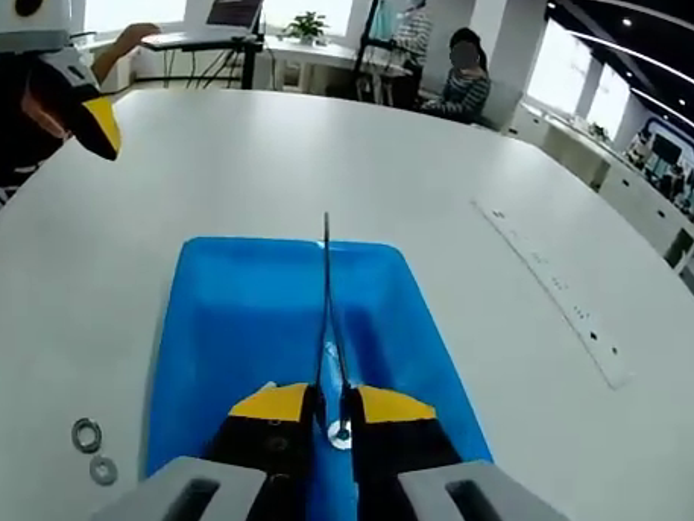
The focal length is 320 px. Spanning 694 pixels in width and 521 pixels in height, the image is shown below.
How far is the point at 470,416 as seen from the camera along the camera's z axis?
0.112 metres

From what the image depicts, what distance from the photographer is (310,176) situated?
0.349 metres

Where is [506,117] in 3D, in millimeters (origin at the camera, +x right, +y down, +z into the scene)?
(1183, -1025, 1976)

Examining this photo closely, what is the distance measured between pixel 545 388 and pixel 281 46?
246.1 centimetres

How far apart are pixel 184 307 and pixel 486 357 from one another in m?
0.193

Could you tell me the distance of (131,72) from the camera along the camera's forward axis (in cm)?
306.7

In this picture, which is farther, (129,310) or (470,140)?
(470,140)

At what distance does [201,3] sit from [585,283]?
460.1 cm

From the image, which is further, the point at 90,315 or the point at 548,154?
the point at 548,154

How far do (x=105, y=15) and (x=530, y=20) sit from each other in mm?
5615

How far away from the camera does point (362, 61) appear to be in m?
1.654

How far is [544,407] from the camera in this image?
175 millimetres

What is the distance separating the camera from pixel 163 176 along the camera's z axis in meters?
0.291

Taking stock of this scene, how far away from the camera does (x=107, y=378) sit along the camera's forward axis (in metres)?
0.130

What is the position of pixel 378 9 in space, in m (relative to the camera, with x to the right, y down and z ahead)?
(0.201, -1.438, 1.431)

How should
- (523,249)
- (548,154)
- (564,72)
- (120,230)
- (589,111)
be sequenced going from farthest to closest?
1. (589,111)
2. (564,72)
3. (548,154)
4. (523,249)
5. (120,230)

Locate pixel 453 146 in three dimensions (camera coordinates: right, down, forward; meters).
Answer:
(0.215, -0.225, 0.589)

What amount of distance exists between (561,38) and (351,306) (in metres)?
5.752

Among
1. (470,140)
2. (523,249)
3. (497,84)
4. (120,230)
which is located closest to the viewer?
(120,230)

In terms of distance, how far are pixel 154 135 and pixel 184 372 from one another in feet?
1.233

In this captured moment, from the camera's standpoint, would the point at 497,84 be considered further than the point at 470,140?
Yes

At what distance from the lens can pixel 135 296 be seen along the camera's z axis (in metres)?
0.177

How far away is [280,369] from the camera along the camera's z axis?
0.166 m
